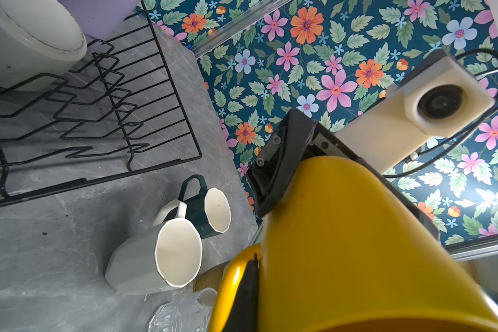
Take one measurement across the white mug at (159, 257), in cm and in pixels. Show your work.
Real size: about 8.9 cm
Edge pixels: (138, 234), (184, 285)
Apparent size = sqrt((184 - 138)^2 + (285 - 234)^2) = 69 px
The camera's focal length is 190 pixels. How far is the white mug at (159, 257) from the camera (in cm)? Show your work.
Distance from the camera = focal length * real size / apparent size = 190 * 8.9 / 69 = 24.5 cm
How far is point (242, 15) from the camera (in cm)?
73.2
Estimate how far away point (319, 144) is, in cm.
16.3
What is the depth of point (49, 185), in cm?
24.7
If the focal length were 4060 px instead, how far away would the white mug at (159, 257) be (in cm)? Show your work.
Distance from the camera = focal length * real size / apparent size = 4060 * 8.9 / 69 = 523.7 cm
